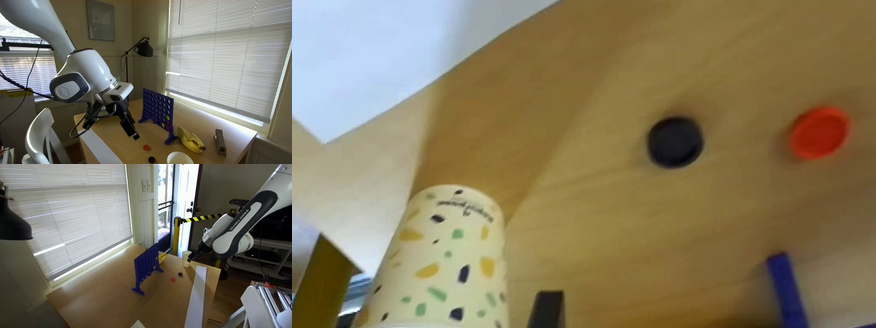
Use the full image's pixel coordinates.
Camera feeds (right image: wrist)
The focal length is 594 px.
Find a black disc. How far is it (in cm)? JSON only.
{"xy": [676, 142], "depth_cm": 32.5}
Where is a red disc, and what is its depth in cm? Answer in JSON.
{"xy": [819, 132], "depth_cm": 32.7}
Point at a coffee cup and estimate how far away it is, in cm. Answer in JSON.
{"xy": [442, 275], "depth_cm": 29.6}
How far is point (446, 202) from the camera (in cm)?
33.7
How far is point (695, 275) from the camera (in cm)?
42.5
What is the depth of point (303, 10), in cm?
26.9
